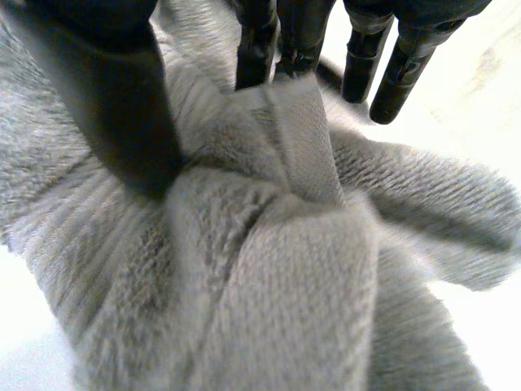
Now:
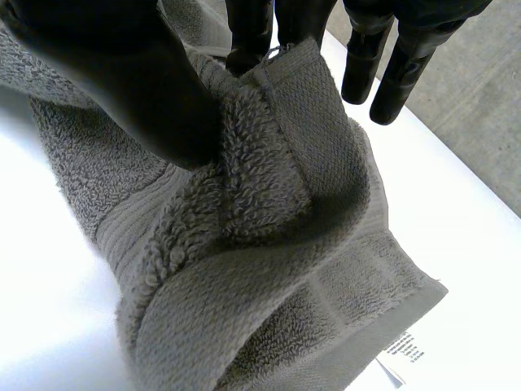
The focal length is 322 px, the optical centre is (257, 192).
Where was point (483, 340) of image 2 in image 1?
[479, 354]
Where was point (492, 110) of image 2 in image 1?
[488, 82]
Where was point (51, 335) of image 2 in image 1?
out of view
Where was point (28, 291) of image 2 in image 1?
out of view
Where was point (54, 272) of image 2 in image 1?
out of view
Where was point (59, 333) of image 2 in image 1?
out of view
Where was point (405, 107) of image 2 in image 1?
hidden
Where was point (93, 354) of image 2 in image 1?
out of view
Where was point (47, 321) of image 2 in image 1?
out of view
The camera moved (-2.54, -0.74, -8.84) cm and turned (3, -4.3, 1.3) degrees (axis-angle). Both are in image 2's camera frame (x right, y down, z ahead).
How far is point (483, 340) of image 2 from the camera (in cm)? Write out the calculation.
In image 1: (479, 354)
Lens distortion: small
Corrected for the turn = (479, 354) rotated by (-3, 4.3, -1.3) degrees = (528, 380)
Parallax in x = 528 - 483 = 45 px
Pixels from centre = 528 - 257 = 271 px
Depth = (focal length * move right - pixels from centre * move ahead) / parallax = (322 * (-2.54) - 271 * (-8.84)) / 45 = (-817.88 - (-2395.64)) / 45 = 1577.76 / 45 = 35.1 cm
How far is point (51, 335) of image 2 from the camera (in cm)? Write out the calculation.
In image 1: out of view, so can't triangulate
Depth by eye: about 23.2 cm
